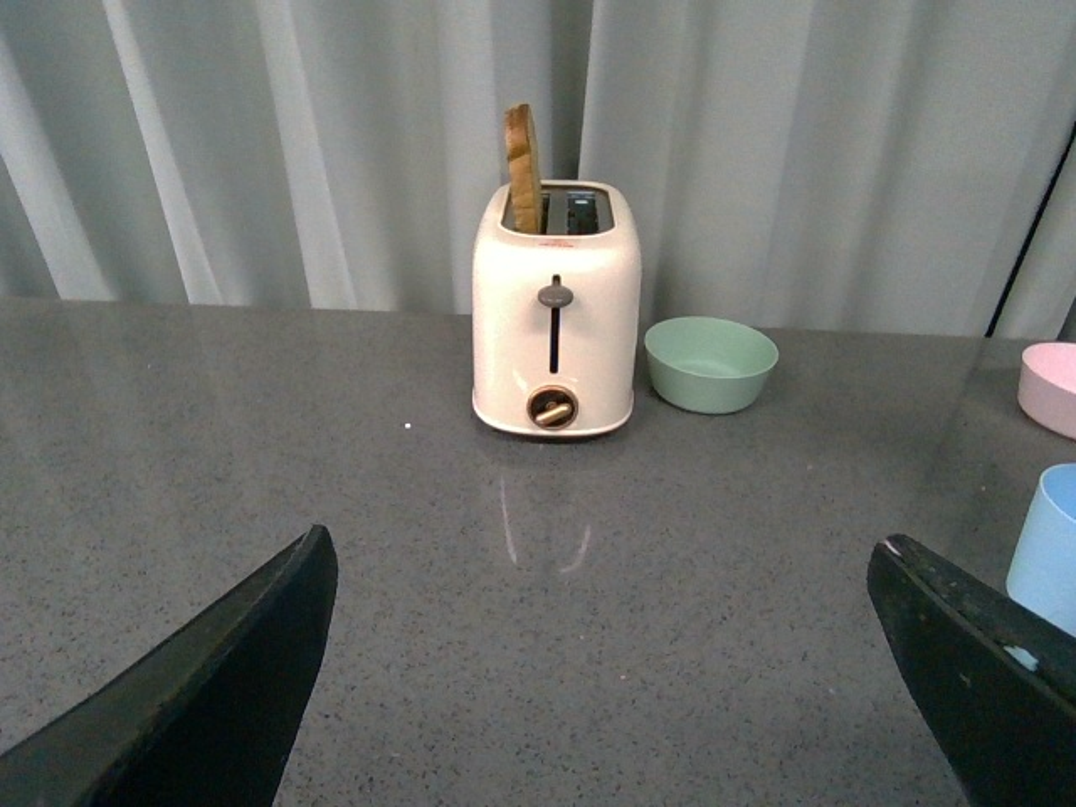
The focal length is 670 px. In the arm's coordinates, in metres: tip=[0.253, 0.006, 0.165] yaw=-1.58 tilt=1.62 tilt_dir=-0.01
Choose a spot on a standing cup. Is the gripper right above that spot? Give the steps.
Standing cup: at (1046, 545)
Spot straight below the gripper: below the picture
Offset right in the picture ≈ 0.286 m
Offset up in the picture ≈ 0.222 m
Picture right, in the arm's axes = (cos(yaw), sin(yaw)) = (cos(-1.58), sin(-1.58)) = (-0.009, -1.000)
Picture up, in the arm's axes = (-sin(yaw), cos(yaw)) = (1.000, -0.009)
Move = offset right * picture right + offset up * picture up = 0.286 * (-0.009, -1.000) + 0.222 * (1.000, -0.009) = (0.219, -0.288) m
New position = tip + move = (0.253, 0.006) + (0.219, -0.288) = (0.472, -0.282) m
Length of the move = sqrt(0.219^2 + (-0.288)^2) = 0.362 m
Lined up (within 0.02 m)? 0.362 >= 0.02, so no
